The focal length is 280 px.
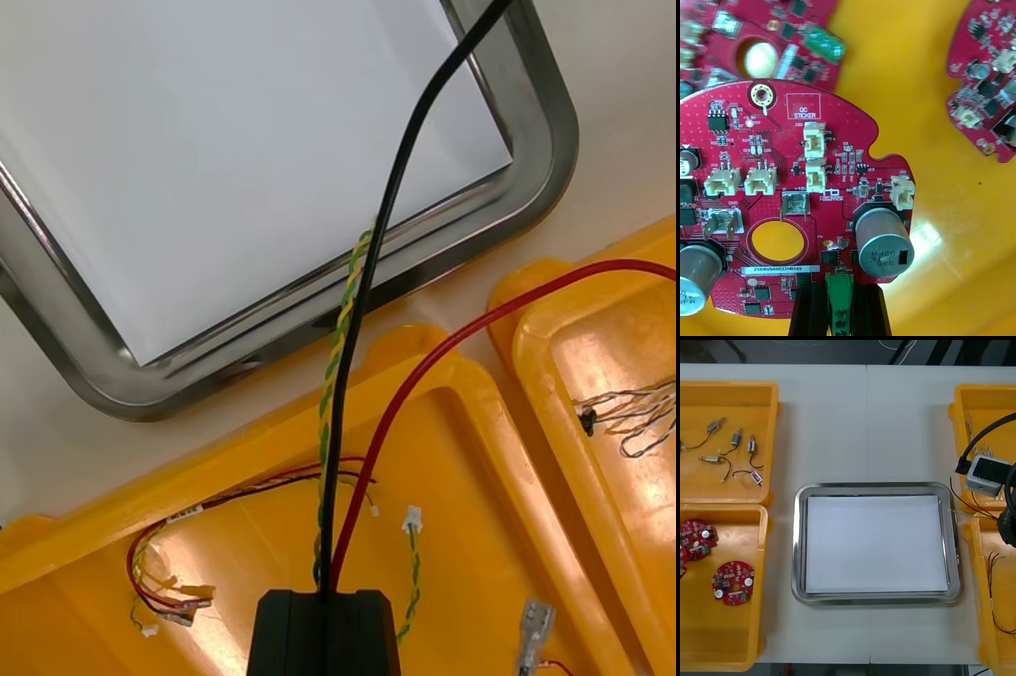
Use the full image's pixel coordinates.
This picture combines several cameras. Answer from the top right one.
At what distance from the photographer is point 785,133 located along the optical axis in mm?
88

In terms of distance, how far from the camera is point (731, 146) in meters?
0.088

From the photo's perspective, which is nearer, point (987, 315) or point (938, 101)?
point (938, 101)

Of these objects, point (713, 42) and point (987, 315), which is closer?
point (713, 42)

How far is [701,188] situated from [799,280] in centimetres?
5.1

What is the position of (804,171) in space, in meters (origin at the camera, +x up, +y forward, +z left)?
(-0.001, 0.093, 0.015)

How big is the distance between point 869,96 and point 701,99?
78 mm

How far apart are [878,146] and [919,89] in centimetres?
3.4

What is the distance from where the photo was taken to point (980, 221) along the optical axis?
161 millimetres

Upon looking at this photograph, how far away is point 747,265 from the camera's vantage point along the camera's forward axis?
105 millimetres

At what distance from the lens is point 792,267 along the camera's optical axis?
10.7 cm

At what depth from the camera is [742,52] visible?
120 millimetres

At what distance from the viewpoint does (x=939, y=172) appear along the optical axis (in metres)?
0.149

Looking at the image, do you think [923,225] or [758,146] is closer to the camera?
[758,146]

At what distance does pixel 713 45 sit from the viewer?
11.4 cm

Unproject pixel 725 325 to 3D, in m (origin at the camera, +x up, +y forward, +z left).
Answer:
(-0.104, 0.180, 0.081)
